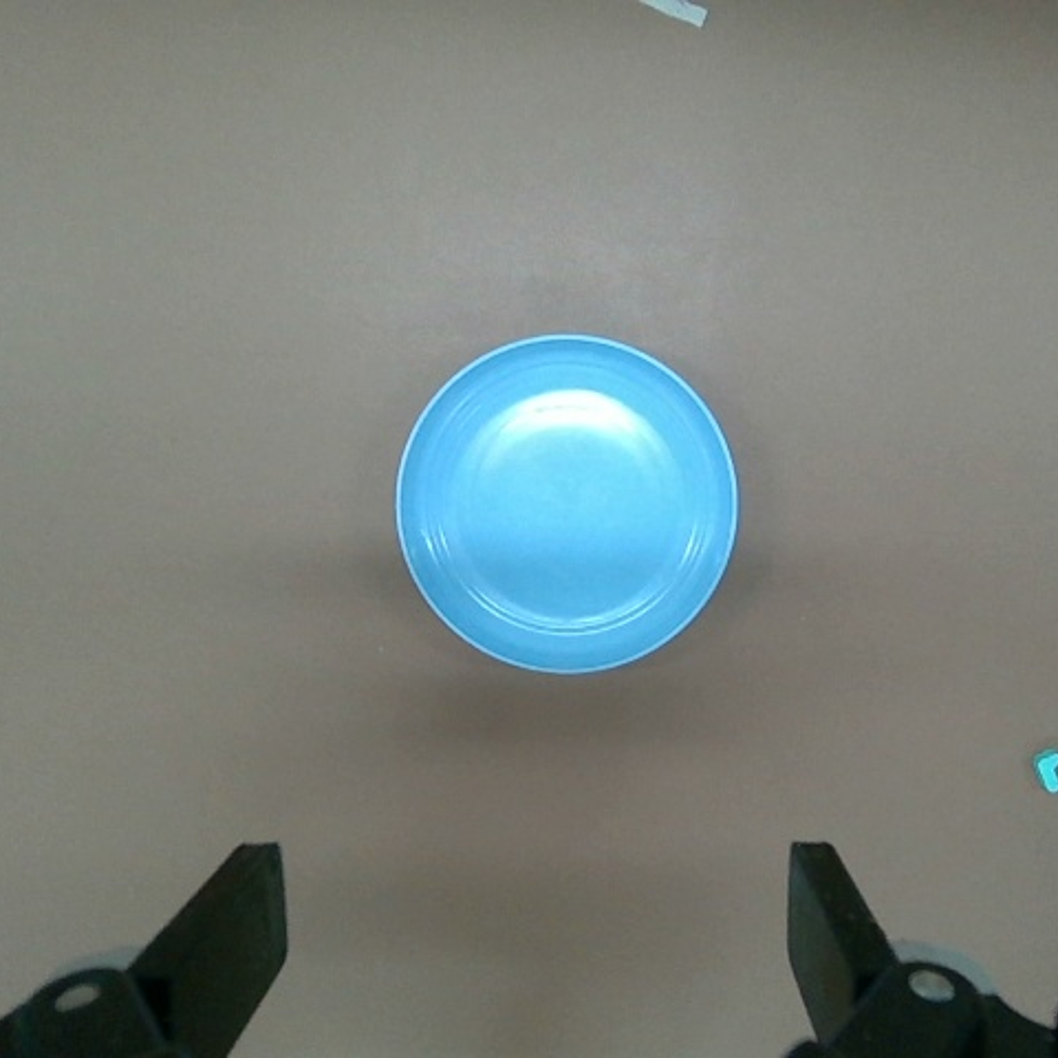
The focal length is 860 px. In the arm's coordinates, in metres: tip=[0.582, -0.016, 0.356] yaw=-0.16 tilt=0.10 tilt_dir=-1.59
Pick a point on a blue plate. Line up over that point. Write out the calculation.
Blue plate: at (569, 490)
Going straight down, the gripper lands at: (567, 531)
Offset right in the image ≈ 0.001 m
Offset up in the image ≈ 0.025 m
Image right, in the arm's axes = (cos(yaw), sin(yaw)) = (cos(-0.16), sin(-0.16)) = (0.987, -0.159)
Image up, in the arm's axes = (-sin(yaw), cos(yaw)) = (0.159, 0.987)
Move = offset right × image right + offset up × image up = 0.001 × (0.987, -0.159) + 0.025 × (0.159, 0.987) = (0.005, 0.025) m
Target = tip + move = (0.582, -0.016) + (0.005, 0.025) = (0.587, 0.009) m
Length of the move = √(0.005² + 0.025²) = 0.025 m
Already lined up (within 0.02 m)? 0.025 ≥ 0.02, so no
